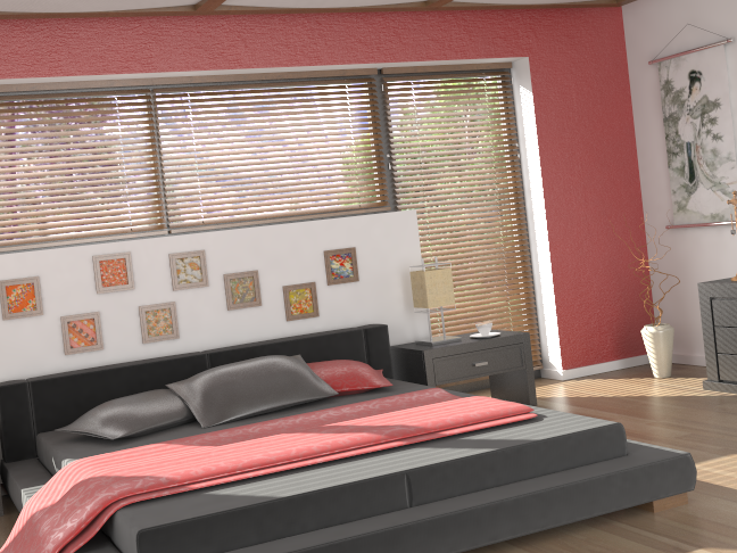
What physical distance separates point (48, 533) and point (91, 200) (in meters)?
2.51

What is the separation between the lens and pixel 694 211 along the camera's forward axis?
6514 millimetres

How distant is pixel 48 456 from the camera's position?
452cm

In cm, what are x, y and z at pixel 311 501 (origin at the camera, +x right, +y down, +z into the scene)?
(-19, 72, 324)

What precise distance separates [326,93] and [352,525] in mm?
3423

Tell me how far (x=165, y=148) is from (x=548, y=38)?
8.63ft

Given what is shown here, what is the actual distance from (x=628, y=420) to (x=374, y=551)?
247 cm

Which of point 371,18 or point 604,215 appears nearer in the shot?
point 371,18

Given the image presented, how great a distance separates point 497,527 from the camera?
3371 mm

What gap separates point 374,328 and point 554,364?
61.7 inches

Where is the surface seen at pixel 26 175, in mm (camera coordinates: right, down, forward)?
(-1833, -540, 5303)

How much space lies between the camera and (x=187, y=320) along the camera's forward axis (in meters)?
5.42

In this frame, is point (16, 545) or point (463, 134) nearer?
point (16, 545)

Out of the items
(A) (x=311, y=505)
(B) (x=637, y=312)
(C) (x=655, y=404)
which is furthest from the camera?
(B) (x=637, y=312)

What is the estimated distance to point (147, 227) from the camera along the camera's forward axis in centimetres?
561

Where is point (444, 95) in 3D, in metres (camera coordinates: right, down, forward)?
(0.49, -1.17, 6.53)

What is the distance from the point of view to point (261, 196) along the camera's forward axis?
19.6 feet

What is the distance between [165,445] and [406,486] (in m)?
1.16

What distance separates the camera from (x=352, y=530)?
10.5 feet

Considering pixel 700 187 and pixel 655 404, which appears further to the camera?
pixel 700 187

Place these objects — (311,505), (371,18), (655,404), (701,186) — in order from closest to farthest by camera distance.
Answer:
(311,505), (655,404), (371,18), (701,186)

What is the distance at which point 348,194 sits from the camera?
6177 mm

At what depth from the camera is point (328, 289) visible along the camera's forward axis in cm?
579
